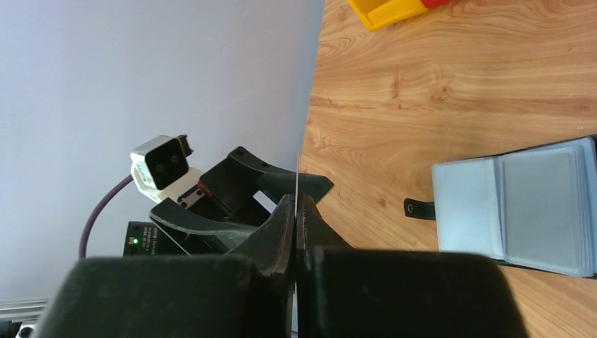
- So how far away from us is pixel (488,65) in this picture, in millimetres? A rough figure will do.
- 305 millimeters
- Camera-to-pixel (433,38) range, in millimetres? A rough figure will do.
- 377 millimeters
- Kindly provide the distance between pixel (575,198) and pixel (495,65). In millimetres, please. A rough figure will do.
- 146 millimeters
- Please estimate how far pixel (433,38) lies from pixel (488,65). In millimetres, please. A rough figure will do.
- 95 millimeters
- Please compare pixel (380,99) and pixel (322,107) and say which is nearer to the camera.
- Pixel (380,99)
- 100 millimeters — is pixel (575,198) closer than that to the camera?
- No
- Looking at this photo, would you say pixel (213,70) is nearer to the camera than pixel (495,65)?
- No
